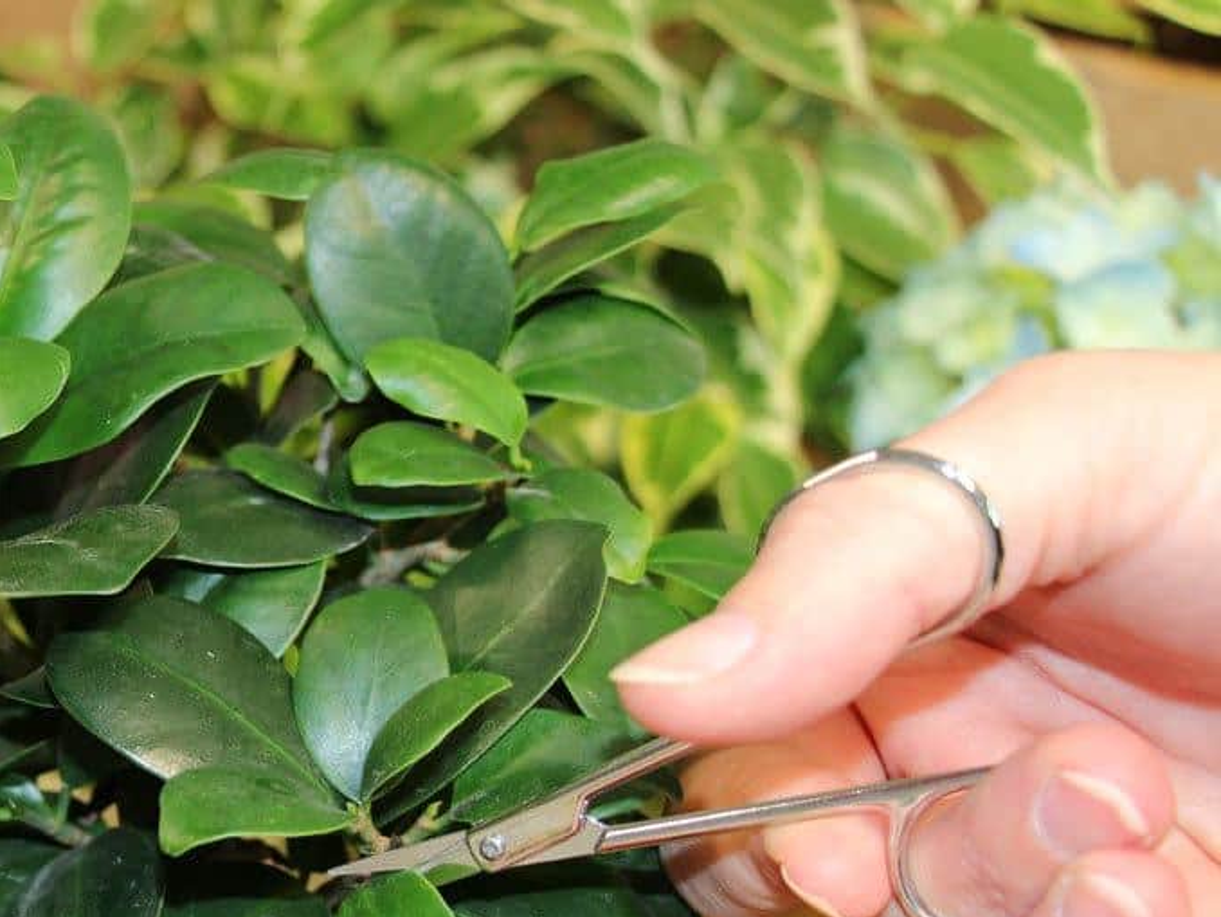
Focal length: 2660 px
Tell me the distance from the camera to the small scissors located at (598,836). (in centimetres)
~35.4 cm
